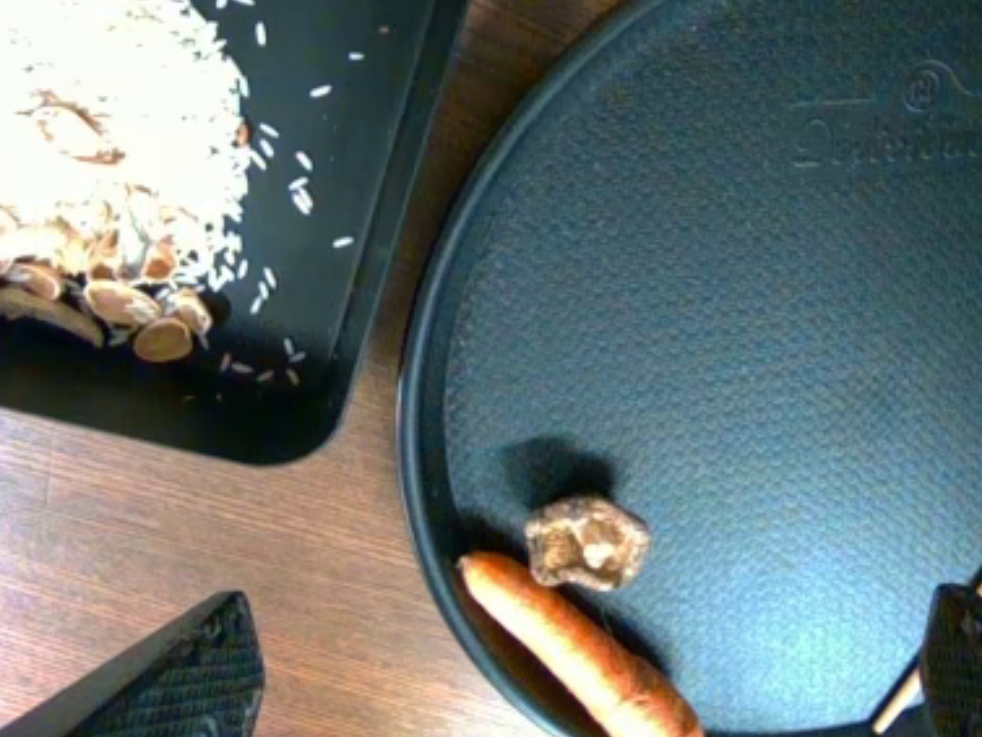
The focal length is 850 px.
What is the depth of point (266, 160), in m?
0.27
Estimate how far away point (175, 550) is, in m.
0.31
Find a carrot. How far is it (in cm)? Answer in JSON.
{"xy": [623, 688], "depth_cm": 32.7}
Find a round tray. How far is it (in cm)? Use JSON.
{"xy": [871, 194], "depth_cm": 30.4}
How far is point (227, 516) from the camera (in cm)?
30.8
